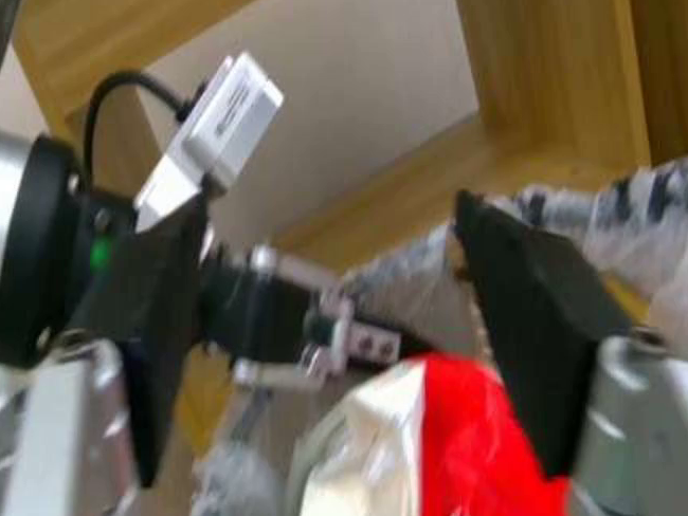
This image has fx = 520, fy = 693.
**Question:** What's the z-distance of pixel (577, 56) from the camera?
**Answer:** 26.0 inches.

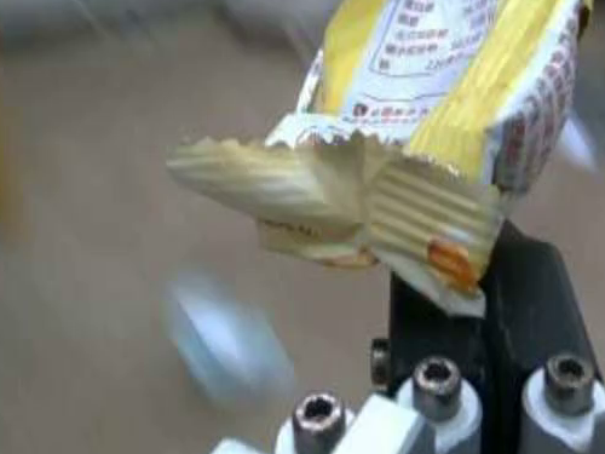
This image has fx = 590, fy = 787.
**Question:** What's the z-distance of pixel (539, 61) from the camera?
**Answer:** 4.6 inches.

